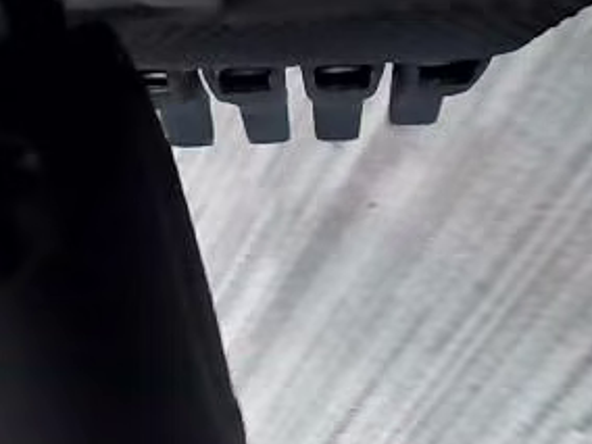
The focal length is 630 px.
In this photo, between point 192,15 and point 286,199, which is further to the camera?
point 286,199

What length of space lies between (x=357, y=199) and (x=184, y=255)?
560 mm

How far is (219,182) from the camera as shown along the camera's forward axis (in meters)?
0.690

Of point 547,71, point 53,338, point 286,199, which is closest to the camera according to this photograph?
point 53,338

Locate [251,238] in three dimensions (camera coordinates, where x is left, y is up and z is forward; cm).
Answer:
(4.8, -1.8, 67.1)

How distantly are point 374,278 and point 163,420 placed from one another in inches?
22.08

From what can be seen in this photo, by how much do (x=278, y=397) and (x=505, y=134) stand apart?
13.60 inches

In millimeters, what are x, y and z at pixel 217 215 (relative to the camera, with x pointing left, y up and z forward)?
(87, 7, 692)

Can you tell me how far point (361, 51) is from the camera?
6.5 centimetres

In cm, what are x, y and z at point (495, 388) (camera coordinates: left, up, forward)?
(-17.5, -14.6, 55.7)

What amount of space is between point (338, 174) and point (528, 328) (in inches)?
8.77

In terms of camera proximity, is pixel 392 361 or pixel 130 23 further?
pixel 392 361

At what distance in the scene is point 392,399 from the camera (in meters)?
0.600

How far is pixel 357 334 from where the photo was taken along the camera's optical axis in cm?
61.6

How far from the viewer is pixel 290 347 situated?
2.136ft

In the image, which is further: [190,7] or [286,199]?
[286,199]

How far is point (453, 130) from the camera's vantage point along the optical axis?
57.1 cm

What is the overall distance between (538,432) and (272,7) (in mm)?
564

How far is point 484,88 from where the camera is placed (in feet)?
1.832

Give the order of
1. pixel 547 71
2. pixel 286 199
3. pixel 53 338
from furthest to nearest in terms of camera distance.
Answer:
pixel 286 199, pixel 547 71, pixel 53 338

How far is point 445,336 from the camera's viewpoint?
1.891 ft

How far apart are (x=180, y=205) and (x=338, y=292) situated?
1.875 ft

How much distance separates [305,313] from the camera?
2.108 ft
